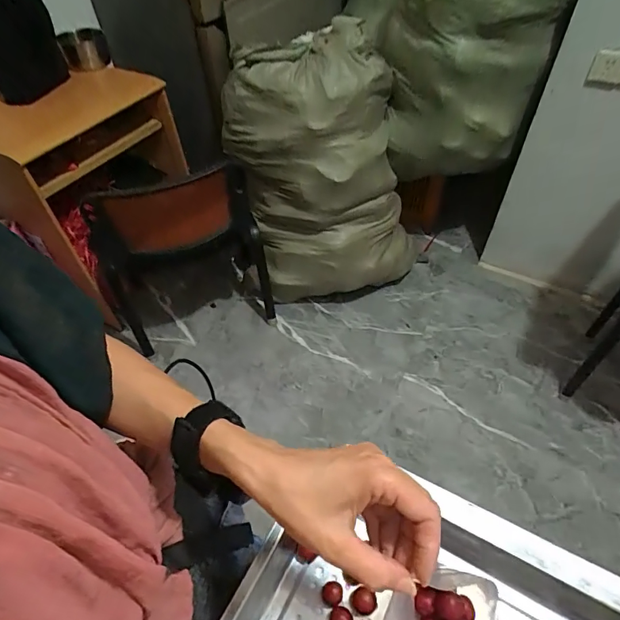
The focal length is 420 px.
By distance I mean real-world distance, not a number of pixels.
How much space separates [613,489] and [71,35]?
7.951 feet

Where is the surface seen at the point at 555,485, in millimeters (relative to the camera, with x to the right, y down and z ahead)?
(795, 568, 1349)

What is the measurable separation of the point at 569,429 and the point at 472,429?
34.8 centimetres

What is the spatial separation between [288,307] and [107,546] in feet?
5.25

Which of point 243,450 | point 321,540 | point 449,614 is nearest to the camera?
point 321,540

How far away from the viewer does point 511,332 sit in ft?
5.82

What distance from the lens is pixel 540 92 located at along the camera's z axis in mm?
1730

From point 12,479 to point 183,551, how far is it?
24.9 centimetres

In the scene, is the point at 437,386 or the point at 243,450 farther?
the point at 437,386

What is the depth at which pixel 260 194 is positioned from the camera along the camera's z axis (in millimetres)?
1551

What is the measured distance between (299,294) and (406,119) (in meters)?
0.80

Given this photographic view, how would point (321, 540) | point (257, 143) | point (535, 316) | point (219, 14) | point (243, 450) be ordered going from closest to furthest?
point (321, 540) < point (243, 450) < point (219, 14) < point (257, 143) < point (535, 316)

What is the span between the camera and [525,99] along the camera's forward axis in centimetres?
168.0

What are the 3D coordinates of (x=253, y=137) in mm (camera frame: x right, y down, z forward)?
(-192, -584, 1425)

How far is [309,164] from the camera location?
1.42m

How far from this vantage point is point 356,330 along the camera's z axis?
69.82 inches

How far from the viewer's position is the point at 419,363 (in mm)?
1649

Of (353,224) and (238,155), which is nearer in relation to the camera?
(238,155)

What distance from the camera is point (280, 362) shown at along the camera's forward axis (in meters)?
1.66

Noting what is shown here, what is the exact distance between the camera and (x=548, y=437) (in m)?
1.45

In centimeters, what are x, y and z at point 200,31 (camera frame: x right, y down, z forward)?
(-35.2, -89.4, 135.1)

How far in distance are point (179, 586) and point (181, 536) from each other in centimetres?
4.1

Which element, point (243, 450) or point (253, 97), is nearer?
point (243, 450)
